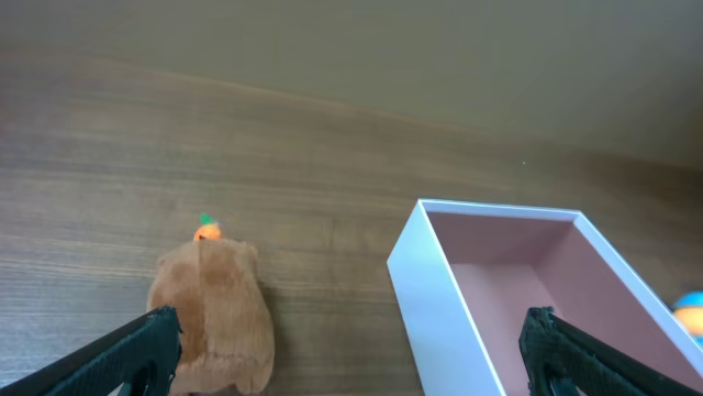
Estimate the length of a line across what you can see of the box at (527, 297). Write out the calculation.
Physical size ≈ 21.6 cm
Edge pixels: (397, 297), (657, 297)
Apparent size = 657 - 397 = 260 px
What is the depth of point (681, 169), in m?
0.77
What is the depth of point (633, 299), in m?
0.31
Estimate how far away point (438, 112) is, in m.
0.64
